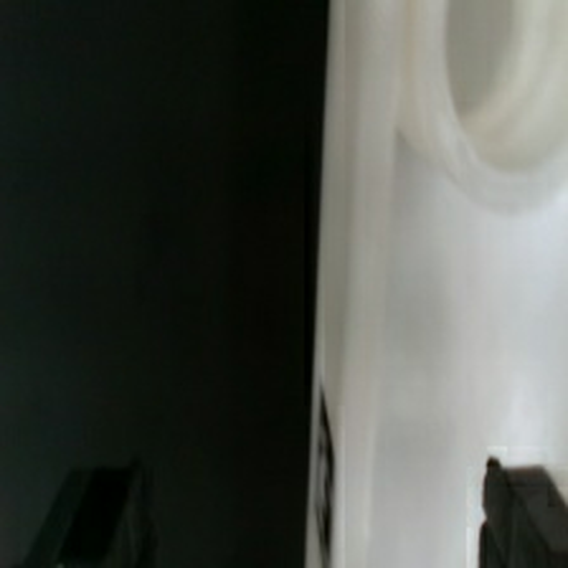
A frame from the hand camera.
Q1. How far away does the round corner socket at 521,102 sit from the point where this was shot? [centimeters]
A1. 9.3 cm

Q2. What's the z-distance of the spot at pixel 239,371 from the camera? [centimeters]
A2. 10.5 cm

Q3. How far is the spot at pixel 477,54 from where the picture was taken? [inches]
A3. 3.6 in

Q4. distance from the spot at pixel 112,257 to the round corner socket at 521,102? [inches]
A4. 3.9 in

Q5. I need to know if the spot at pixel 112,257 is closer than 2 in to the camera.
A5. nope

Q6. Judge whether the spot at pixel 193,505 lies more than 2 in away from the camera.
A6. yep

